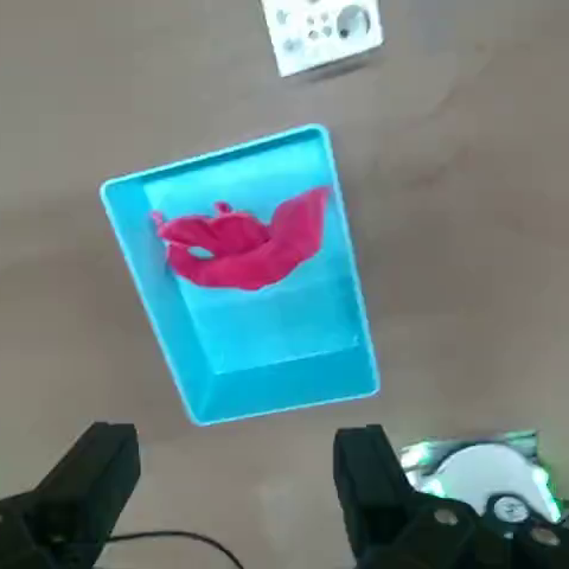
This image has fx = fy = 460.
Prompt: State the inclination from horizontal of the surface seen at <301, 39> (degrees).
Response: 1

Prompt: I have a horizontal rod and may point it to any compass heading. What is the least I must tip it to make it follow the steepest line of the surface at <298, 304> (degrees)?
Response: 1

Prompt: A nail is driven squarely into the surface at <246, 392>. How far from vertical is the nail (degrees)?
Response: 87

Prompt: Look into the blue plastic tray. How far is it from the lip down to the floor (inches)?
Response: 3.8

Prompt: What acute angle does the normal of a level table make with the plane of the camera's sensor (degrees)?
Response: 68

